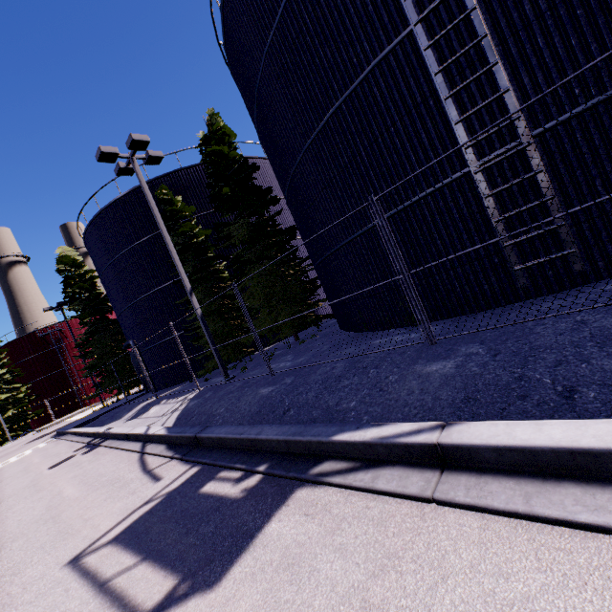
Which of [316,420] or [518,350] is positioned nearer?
[518,350]

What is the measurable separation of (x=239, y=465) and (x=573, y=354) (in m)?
4.63

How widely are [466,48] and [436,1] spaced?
1.07 m

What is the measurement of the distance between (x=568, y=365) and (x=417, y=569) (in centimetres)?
297

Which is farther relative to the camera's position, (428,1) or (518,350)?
(428,1)

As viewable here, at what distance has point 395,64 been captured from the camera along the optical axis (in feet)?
21.6

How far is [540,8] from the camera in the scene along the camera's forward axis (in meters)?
5.20

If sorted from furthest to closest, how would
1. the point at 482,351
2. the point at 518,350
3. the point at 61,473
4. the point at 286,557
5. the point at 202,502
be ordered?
the point at 61,473 → the point at 482,351 → the point at 518,350 → the point at 202,502 → the point at 286,557

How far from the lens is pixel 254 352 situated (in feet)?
62.3

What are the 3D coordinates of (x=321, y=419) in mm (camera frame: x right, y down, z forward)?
(283, 2029, 5480)

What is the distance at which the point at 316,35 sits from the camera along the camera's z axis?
25.0ft

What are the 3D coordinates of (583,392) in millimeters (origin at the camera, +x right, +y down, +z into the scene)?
(2851, 888, 3141)

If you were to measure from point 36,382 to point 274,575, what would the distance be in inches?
2102

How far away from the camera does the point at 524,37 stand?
17.6ft

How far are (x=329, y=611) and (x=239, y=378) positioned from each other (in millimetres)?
10364

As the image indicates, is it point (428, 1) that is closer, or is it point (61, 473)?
point (428, 1)

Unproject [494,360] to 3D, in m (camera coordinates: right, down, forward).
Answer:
(2.66, 0.77, 4.30)

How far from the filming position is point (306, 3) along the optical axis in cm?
755

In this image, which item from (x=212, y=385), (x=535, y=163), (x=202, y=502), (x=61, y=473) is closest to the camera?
(x=202, y=502)

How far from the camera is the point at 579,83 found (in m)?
5.18

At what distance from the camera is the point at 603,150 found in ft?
17.1

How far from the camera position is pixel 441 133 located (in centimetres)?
643

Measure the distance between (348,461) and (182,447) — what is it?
14.9 feet
